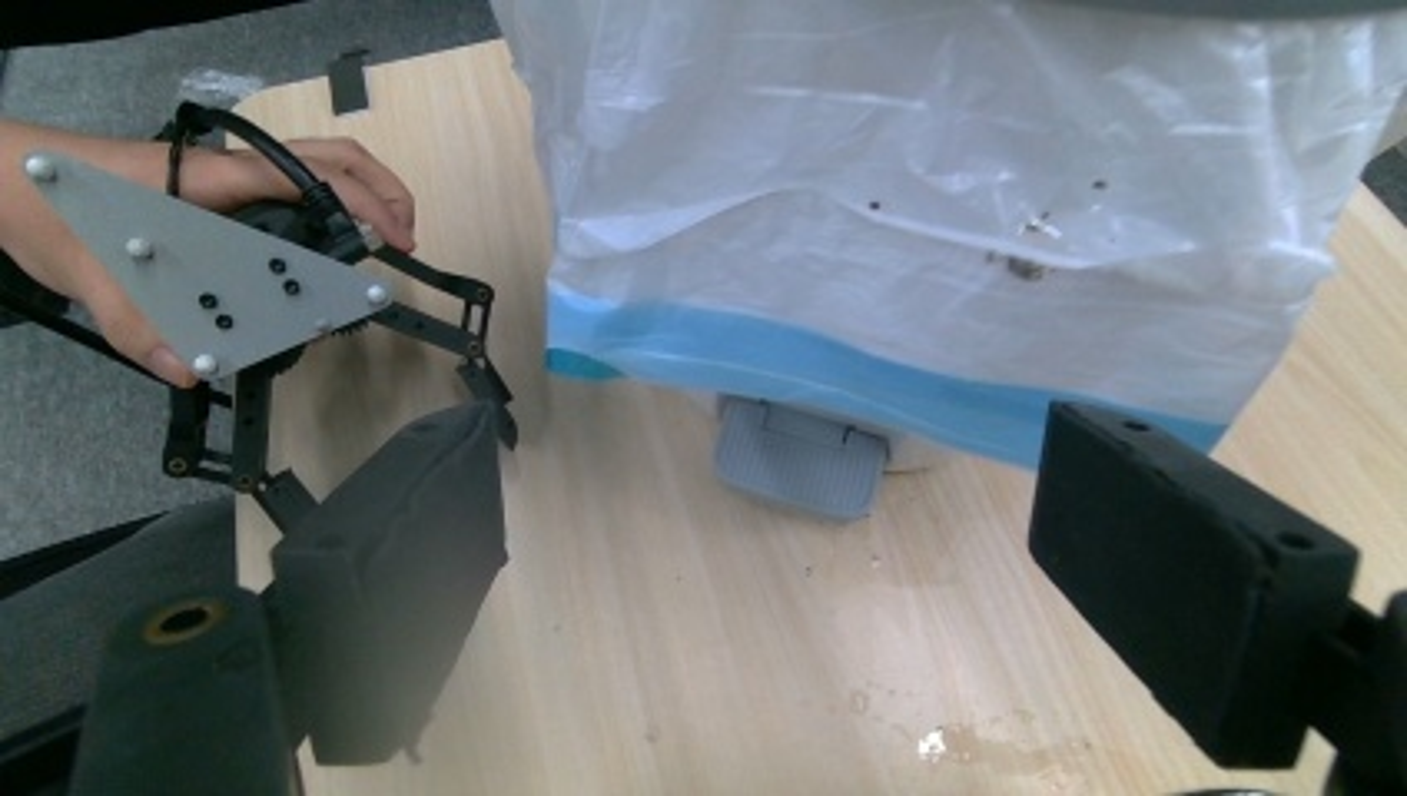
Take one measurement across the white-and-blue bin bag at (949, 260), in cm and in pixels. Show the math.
Actual size ≈ 14.1 cm
Edge pixels: (555, 260), (1332, 260)
Size in the image = 1332 − 555 = 777 px
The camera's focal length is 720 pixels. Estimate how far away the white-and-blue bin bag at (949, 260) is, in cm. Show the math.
Distance from the camera = focal length × actual size / size in the image = 720 × 14.1 / 777 = 13.1 cm
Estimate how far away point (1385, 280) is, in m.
0.367
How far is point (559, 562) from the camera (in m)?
0.306
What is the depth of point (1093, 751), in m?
0.273
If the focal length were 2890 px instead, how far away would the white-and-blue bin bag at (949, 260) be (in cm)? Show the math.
Distance from the camera = focal length × actual size / size in the image = 2890 × 14.1 / 777 = 52.4 cm
